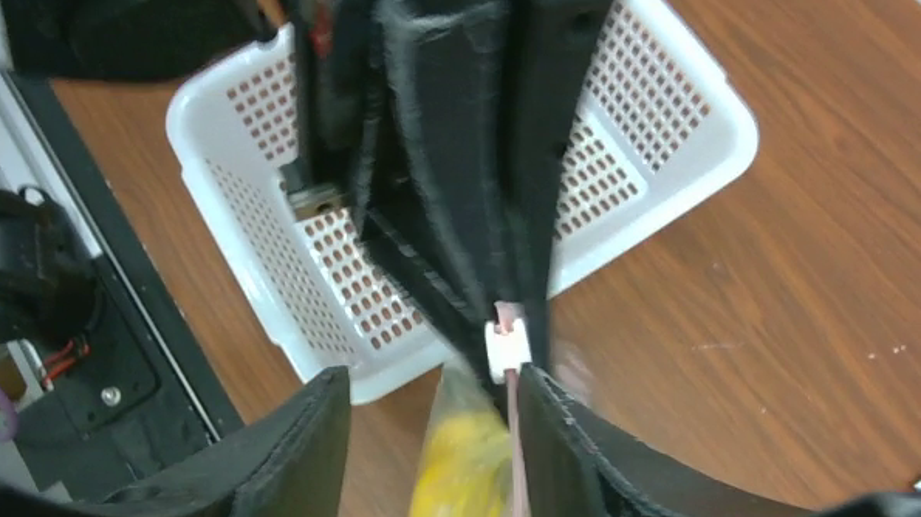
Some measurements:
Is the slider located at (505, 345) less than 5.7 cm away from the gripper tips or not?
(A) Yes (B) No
A
